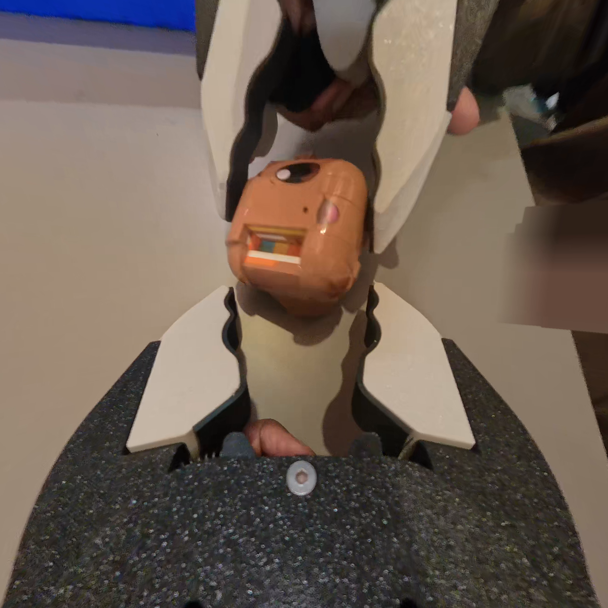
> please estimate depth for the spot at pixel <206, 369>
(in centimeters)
7.8
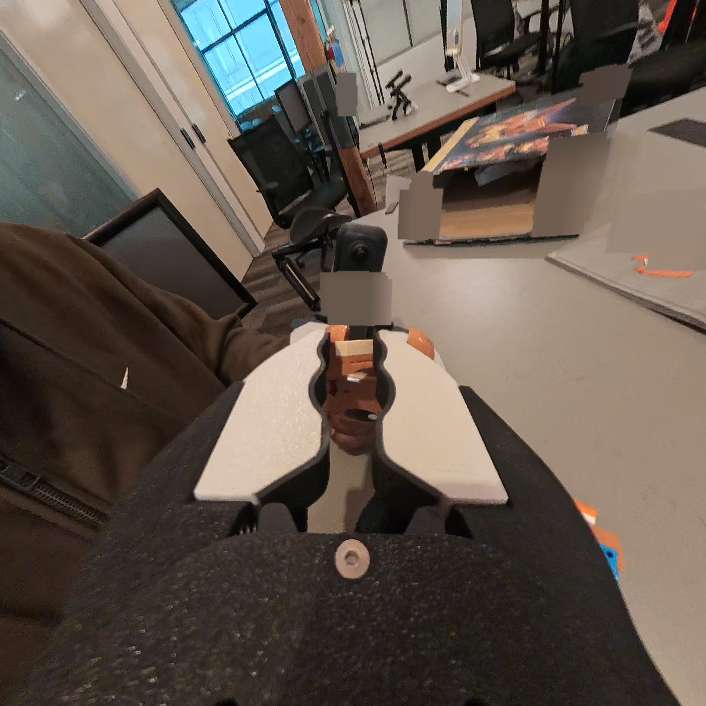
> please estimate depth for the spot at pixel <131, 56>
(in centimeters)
217.2
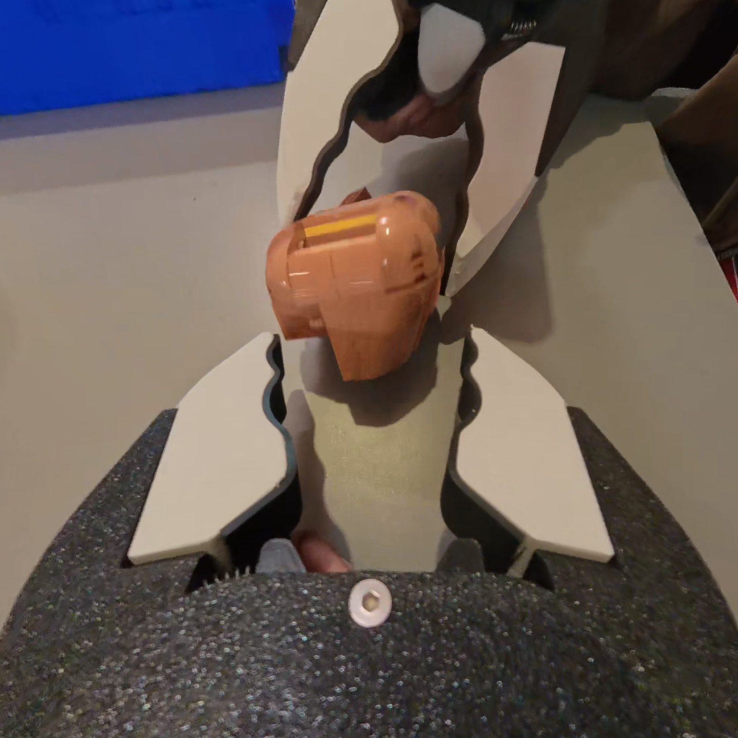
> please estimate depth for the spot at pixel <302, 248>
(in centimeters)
12.0
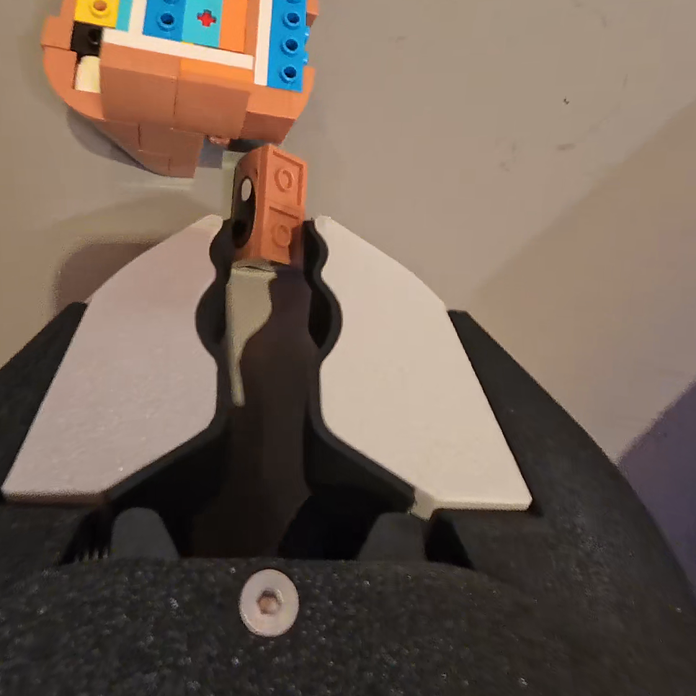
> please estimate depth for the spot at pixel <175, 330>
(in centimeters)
8.6
